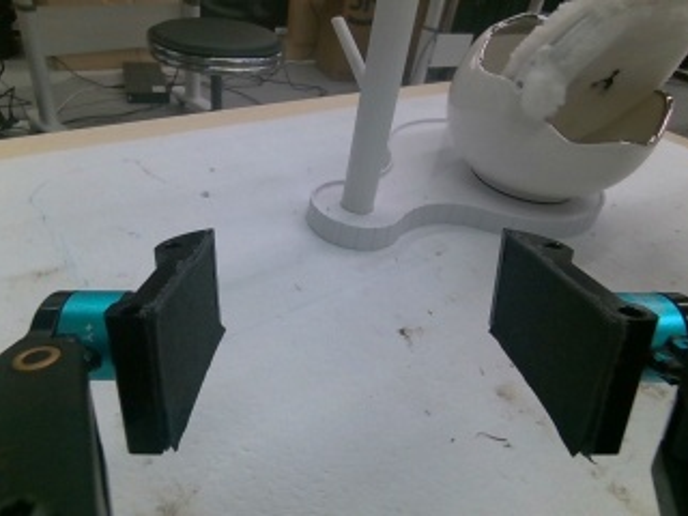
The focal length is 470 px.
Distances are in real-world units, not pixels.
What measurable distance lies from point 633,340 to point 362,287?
0.595 ft

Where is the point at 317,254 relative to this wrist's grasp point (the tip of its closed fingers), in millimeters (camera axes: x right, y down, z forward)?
(-18, -9, 151)

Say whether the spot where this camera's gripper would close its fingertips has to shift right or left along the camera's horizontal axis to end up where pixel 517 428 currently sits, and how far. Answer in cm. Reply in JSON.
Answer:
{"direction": "right", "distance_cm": 6.8}

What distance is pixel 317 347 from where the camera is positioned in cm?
21.1

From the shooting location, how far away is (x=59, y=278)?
0.22 meters

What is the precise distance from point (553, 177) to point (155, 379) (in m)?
0.29

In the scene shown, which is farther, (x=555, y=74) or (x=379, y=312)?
(x=555, y=74)

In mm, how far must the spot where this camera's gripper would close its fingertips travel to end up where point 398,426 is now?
95

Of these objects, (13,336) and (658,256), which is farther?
(658,256)

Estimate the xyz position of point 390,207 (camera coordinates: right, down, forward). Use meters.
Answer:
(0.028, -0.032, 0.294)

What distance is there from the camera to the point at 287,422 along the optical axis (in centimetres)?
17.8

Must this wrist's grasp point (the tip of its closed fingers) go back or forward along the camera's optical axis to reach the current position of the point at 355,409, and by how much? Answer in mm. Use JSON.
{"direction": "forward", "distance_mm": 74}

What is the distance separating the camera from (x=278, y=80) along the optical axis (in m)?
2.47

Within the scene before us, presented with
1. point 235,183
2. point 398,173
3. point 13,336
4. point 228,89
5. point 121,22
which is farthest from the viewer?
point 228,89

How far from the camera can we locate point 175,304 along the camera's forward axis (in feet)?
0.25

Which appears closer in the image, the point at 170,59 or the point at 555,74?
the point at 555,74

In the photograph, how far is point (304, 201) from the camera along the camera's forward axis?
309mm

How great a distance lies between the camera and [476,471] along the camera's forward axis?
176 millimetres

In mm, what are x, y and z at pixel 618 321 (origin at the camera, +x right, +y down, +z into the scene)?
(41, 9, 72)

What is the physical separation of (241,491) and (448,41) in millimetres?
2622

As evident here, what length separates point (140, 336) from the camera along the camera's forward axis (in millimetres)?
68

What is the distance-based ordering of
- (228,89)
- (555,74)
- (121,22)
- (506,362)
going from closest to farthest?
(506,362) → (555,74) → (121,22) → (228,89)

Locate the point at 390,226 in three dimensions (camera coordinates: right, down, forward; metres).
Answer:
(0.027, -0.018, 0.279)

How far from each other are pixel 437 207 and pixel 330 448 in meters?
0.18

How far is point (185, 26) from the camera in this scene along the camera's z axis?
1.09 meters

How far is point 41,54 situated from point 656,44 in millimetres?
1690

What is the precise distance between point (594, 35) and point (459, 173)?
0.12 metres
